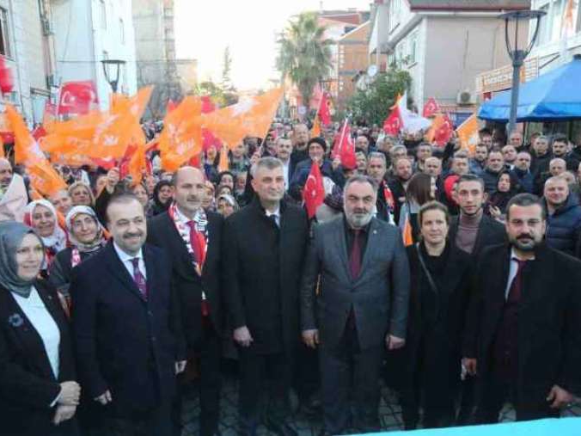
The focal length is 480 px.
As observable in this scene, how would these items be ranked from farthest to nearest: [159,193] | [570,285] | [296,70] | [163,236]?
[296,70]
[159,193]
[163,236]
[570,285]

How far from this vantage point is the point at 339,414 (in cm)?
341

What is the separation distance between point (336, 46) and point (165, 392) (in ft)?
202

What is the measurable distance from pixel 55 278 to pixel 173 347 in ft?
3.35

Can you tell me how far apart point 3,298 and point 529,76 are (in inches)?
640

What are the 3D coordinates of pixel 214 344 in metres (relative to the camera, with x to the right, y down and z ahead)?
(-0.57, 0.95, 3.56)

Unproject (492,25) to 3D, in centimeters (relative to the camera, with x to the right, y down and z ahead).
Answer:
(907, -863, 2158)

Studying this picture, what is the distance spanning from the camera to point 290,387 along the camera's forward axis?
4200mm

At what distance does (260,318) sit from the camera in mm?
3385

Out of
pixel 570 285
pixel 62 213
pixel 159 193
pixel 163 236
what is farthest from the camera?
pixel 159 193

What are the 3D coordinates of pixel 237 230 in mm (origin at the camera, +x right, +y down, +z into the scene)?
(-370, 90, 3333)

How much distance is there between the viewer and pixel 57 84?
20426 mm

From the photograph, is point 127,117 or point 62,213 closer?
point 62,213

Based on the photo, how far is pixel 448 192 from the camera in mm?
5376

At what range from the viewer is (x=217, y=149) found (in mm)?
9665

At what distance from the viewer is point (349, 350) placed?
3.34m

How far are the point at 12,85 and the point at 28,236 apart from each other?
13643 mm

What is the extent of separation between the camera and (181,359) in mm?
3104

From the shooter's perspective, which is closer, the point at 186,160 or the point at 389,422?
the point at 389,422

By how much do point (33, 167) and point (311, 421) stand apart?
370 cm

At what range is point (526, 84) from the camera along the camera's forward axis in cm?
1112

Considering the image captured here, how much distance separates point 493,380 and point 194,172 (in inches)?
96.5

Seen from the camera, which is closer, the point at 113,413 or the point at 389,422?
the point at 113,413
